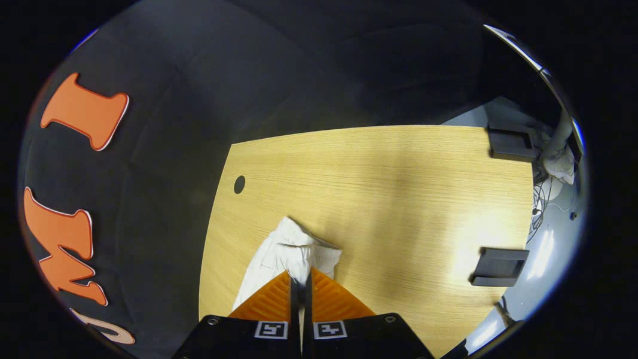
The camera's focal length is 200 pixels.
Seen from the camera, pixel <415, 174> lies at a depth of twenty-six centimetres.
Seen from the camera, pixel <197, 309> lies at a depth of forty-five centimetres.
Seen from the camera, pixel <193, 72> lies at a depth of thirty-nine centimetres.
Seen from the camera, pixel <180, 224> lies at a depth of forty-five centimetres.
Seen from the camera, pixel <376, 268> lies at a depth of twenty-four centimetres.
